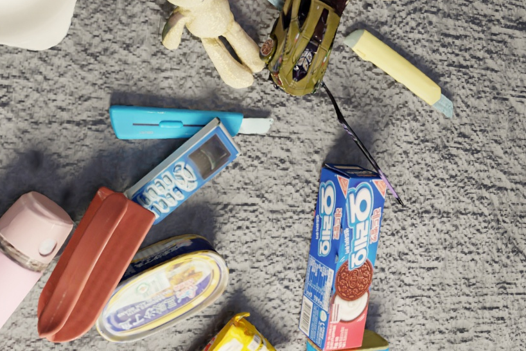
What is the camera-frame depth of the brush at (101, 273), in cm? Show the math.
Opposite edges: (129, 199), (48, 339)
Actual span parallel to the image plane ≈ 15.1 cm
Span in the image = √((129 − 48)² + (339 − 199)²) = 162 px
Focal length ≈ 590 px
Distance = focal length × actual span ÷ span in the image = 590 × 15.1 ÷ 162 = 55.0 cm
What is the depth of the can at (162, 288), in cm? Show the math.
Opposite edges: (95, 327), (225, 262)
Actual span parallel to the image plane ≈ 15.2 cm
Span in the image = √((225 − 95)² + (327 − 262)²) = 145 px
Distance = focal length × actual span ÷ span in the image = 590 × 15.2 ÷ 145 = 61.8 cm
